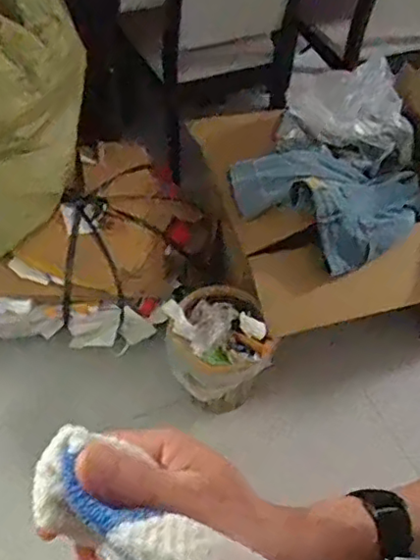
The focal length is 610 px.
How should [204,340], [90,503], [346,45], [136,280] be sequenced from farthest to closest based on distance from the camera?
[346,45], [136,280], [204,340], [90,503]

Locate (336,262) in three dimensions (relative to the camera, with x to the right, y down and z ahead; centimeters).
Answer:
(31.8, -4.3, 153.2)

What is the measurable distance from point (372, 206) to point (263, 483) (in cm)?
89.7

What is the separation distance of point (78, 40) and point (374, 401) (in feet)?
4.224

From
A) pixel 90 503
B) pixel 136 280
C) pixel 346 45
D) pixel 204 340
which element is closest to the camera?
pixel 90 503

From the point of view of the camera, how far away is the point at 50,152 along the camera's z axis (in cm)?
148.1

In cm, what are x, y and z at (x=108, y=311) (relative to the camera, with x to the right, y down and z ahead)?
(-27.1, 8.6, 164.3)

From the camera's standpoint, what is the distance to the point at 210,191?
1981 mm

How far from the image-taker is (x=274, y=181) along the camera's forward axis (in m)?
1.515

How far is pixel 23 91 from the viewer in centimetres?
137.1

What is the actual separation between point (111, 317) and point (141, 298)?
3.88 inches

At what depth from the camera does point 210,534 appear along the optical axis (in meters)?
0.263

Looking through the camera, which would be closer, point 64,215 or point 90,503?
point 90,503

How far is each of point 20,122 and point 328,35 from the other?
116.1 centimetres

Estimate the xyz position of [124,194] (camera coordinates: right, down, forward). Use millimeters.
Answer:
(-230, -228, 1675)

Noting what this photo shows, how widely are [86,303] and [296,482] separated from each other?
32.94 inches

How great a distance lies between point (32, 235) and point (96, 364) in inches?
15.86

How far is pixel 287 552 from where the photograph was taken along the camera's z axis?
303 millimetres

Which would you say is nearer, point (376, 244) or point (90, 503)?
point (90, 503)

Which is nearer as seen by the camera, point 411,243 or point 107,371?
point 411,243

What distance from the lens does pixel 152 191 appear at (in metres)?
1.710

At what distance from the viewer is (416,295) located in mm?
1624

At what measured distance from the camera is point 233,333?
58.37 inches
